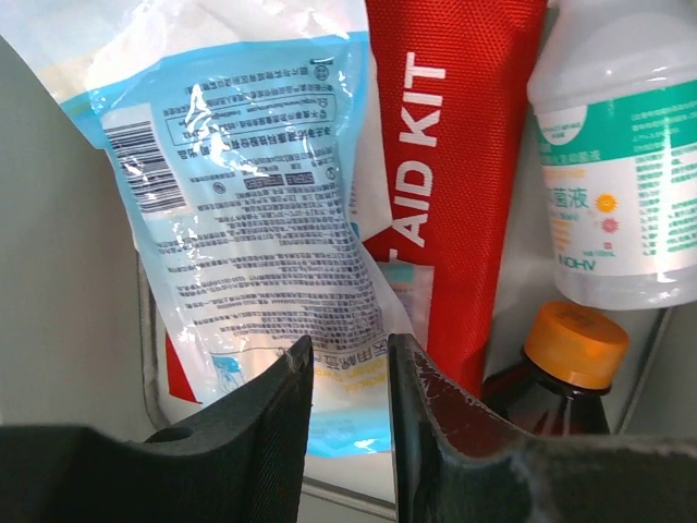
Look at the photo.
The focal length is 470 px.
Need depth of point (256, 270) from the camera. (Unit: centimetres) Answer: 14.5 cm
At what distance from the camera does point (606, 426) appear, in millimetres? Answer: 135 mm
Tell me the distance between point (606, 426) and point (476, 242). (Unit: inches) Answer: 2.7 in
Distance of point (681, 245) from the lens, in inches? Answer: 4.3 in
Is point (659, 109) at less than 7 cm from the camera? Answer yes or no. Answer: no
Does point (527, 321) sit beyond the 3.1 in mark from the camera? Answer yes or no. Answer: yes
